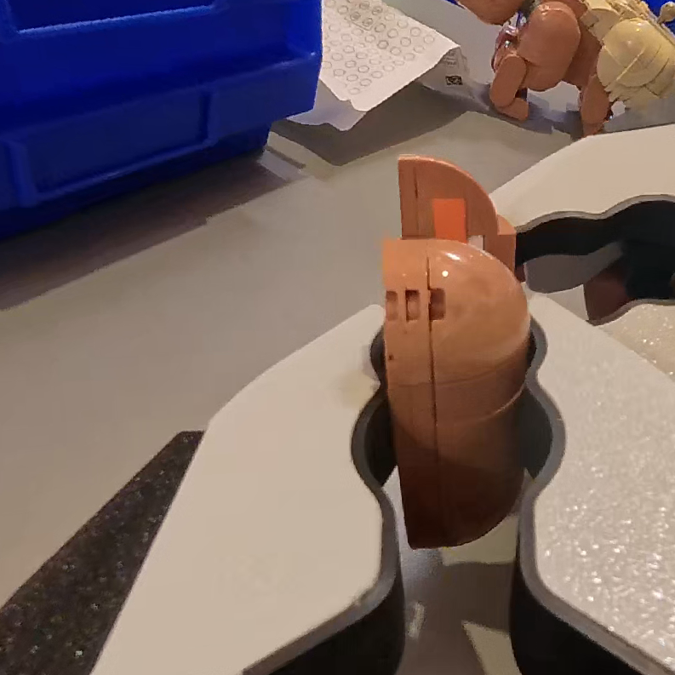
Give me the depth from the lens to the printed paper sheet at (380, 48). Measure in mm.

approx. 379 millimeters

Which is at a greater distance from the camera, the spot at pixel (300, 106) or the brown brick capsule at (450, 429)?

the spot at pixel (300, 106)

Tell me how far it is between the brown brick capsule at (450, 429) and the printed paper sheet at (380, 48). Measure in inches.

approx. 12.7 inches

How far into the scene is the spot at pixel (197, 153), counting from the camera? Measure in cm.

approx. 30.6 centimeters

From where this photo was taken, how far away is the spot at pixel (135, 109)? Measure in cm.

approx. 25.1 centimeters

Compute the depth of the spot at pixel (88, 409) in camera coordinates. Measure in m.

approx. 0.216 meters

